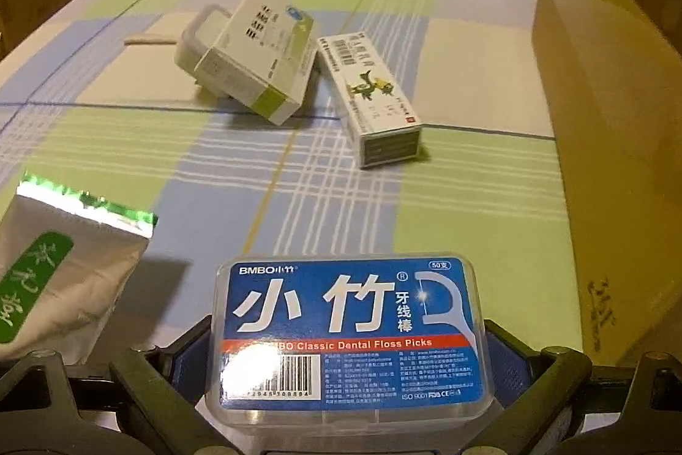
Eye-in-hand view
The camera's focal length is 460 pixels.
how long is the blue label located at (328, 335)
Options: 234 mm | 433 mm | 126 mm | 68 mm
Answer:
68 mm
